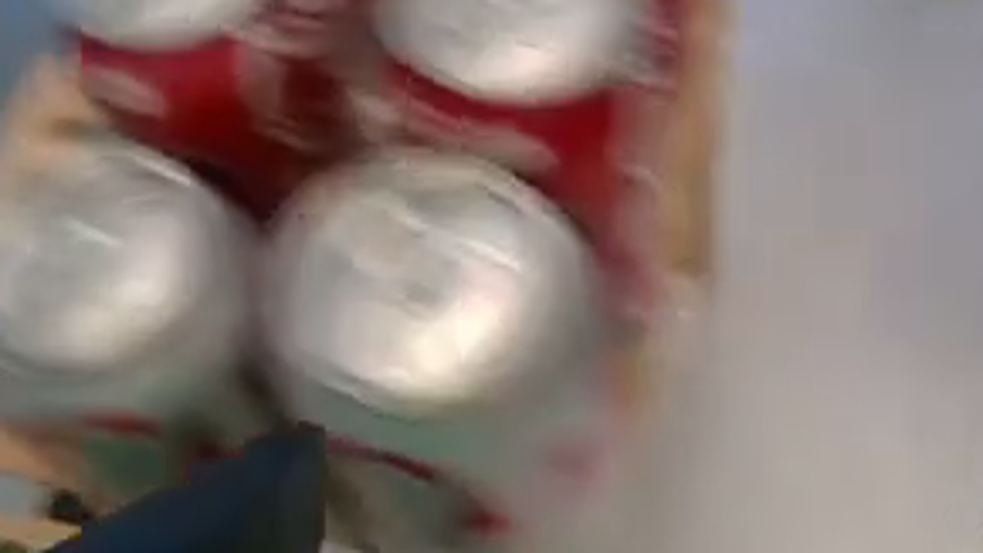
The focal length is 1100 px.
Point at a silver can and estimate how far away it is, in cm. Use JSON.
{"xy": [435, 296], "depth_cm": 19.9}
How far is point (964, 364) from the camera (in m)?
0.492
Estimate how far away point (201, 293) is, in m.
0.209
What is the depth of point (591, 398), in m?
0.226
